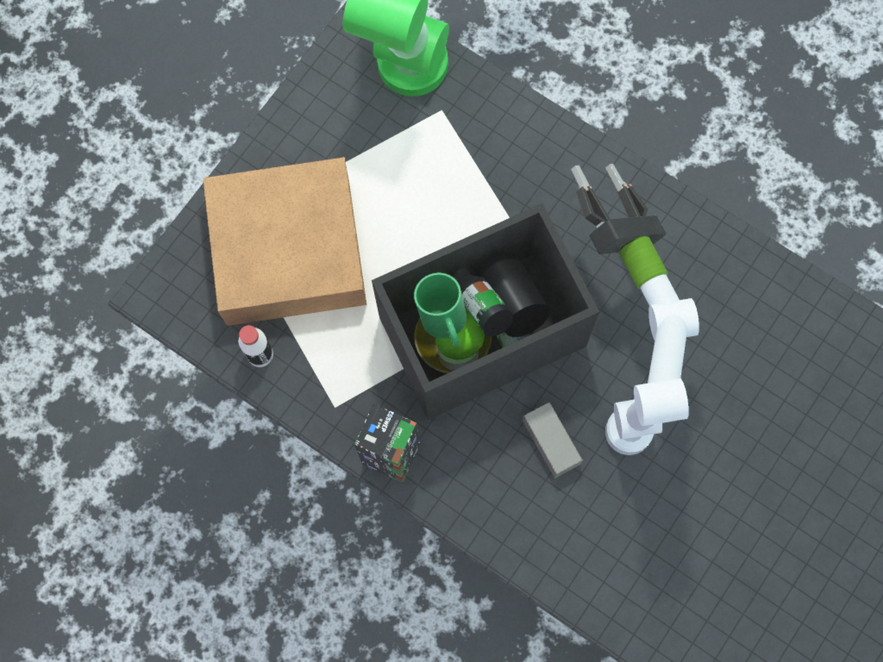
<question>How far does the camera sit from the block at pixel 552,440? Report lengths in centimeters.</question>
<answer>~222 centimetres</answer>
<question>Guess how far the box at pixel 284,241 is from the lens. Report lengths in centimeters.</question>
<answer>~227 centimetres</answer>
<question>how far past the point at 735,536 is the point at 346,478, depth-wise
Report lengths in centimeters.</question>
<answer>~93 centimetres</answer>
